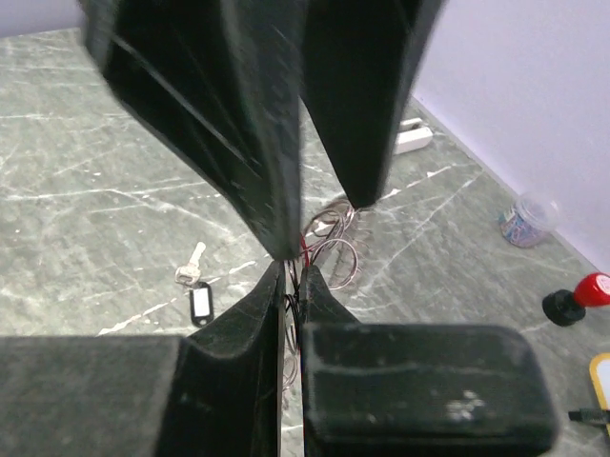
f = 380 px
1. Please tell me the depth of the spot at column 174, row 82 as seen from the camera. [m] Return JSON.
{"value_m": 0.094}
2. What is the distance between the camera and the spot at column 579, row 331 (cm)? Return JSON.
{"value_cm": 44.3}
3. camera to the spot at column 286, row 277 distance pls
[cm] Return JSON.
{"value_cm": 12.8}
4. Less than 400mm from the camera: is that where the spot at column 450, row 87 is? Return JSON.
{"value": false}
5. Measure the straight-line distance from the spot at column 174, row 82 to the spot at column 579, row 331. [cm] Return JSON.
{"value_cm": 52.3}
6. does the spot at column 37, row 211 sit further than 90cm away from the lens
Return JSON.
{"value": false}
